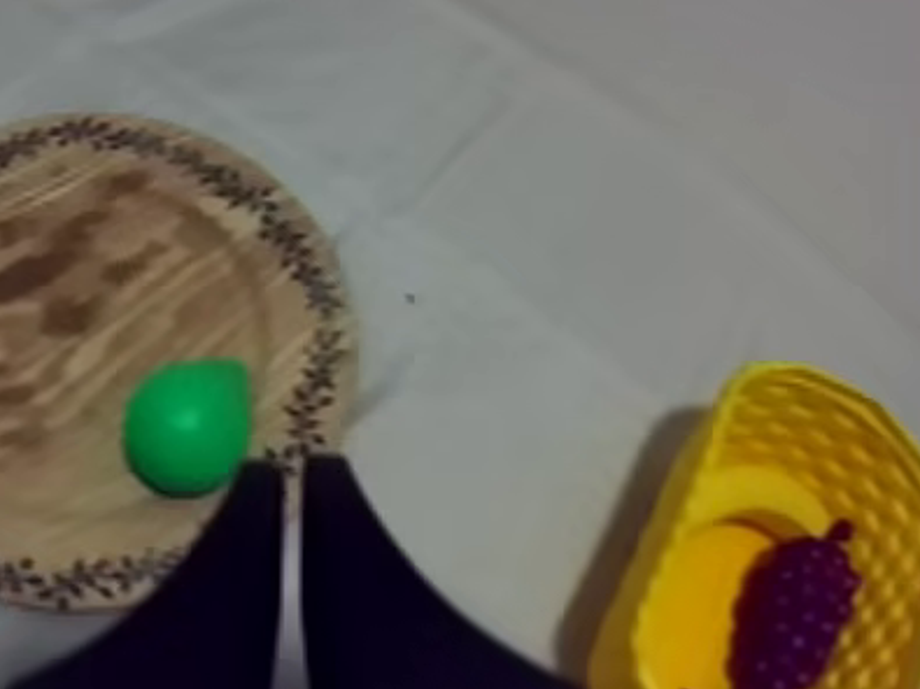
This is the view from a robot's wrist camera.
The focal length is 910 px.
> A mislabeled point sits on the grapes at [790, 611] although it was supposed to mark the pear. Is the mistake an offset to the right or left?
Right
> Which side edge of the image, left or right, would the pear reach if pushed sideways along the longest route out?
Right
